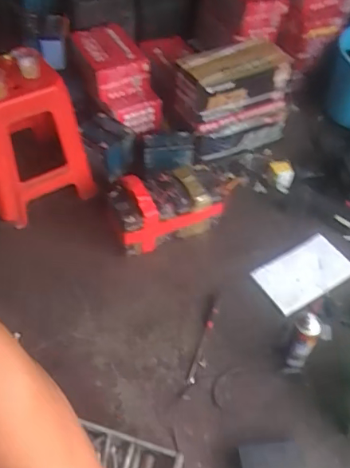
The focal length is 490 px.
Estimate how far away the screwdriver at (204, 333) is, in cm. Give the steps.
Edge pixels: (217, 293), (189, 385)
Real span across the line of sight ≈ 28.9 cm
Span in pixels = √((217 − 189)² + (385 − 293)²) = 96 px
Depth = focal length × real span / span in pixels = 490 × 28.9 / 96 = 147.5 cm
